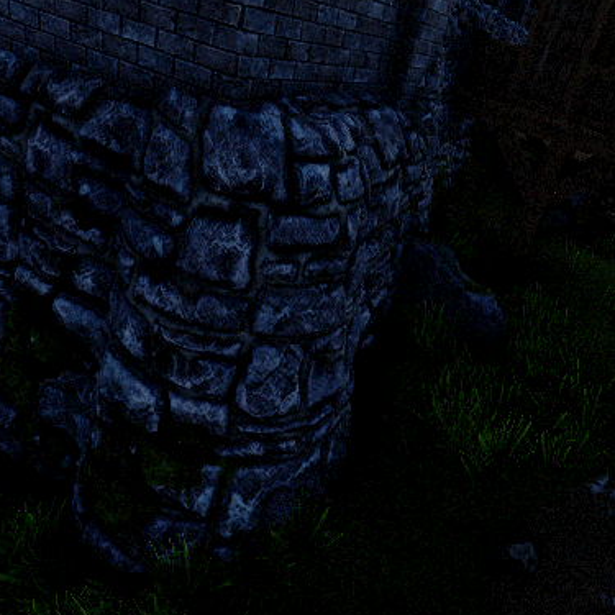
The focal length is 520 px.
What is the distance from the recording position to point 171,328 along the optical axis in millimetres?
4793

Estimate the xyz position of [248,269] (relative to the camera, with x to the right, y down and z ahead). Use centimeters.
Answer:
(-47, -33, 459)

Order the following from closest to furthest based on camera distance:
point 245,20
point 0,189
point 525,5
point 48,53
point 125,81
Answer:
point 245,20 < point 125,81 < point 48,53 < point 0,189 < point 525,5

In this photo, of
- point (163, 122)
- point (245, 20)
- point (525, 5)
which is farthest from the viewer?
point (525, 5)

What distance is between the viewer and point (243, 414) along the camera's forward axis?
491cm

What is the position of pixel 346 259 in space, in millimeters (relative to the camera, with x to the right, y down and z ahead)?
(408, -469, 5107)

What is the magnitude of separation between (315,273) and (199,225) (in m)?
1.07

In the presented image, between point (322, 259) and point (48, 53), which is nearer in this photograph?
point (322, 259)

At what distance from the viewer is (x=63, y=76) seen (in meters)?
5.59

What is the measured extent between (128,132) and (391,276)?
3982 mm

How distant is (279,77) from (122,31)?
4.84ft

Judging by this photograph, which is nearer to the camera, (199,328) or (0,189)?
(199,328)

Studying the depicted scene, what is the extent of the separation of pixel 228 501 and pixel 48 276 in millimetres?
3137

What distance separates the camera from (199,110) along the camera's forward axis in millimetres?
4615

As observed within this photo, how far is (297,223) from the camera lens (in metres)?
4.58

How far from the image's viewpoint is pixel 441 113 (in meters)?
9.23

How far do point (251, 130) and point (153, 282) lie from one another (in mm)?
1588

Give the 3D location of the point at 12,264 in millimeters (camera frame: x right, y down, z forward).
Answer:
(-3235, -494, 6380)

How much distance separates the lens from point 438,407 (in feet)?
21.2

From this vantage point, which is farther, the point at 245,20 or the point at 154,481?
the point at 154,481

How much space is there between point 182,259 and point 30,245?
7.91 feet

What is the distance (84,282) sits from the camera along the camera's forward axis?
5697 mm

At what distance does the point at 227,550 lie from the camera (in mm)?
5158
